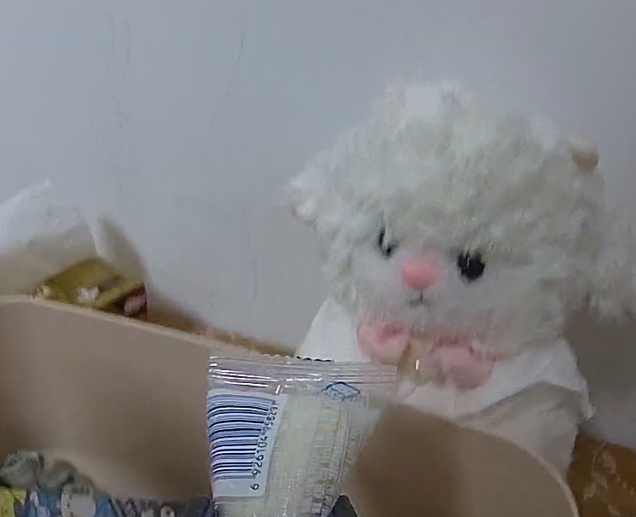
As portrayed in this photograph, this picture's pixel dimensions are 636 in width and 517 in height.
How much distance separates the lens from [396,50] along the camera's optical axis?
0.296 meters

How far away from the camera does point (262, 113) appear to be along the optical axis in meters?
0.337

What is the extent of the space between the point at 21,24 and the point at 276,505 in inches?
14.09

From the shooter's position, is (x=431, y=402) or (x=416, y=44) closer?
(x=431, y=402)

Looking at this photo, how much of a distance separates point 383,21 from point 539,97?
80mm

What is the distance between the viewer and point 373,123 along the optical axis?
0.231 meters

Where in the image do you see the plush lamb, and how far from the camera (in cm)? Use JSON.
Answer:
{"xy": [454, 271], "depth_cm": 21.9}

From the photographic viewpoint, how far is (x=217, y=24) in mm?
319

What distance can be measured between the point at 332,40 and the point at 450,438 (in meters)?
0.194

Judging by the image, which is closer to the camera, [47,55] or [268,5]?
[268,5]

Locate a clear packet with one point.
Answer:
(275, 459)

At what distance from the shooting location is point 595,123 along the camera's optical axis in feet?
0.911

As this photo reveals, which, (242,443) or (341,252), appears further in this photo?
(341,252)

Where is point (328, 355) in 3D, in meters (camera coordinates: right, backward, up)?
(0.004, -0.250, -0.038)

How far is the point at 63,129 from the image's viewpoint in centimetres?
38.4

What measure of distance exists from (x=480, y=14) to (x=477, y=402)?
0.562 ft

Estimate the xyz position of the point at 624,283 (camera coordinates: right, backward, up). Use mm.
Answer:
(121, -233, -6)

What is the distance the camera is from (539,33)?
0.268 meters

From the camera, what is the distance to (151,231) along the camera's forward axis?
0.402 meters
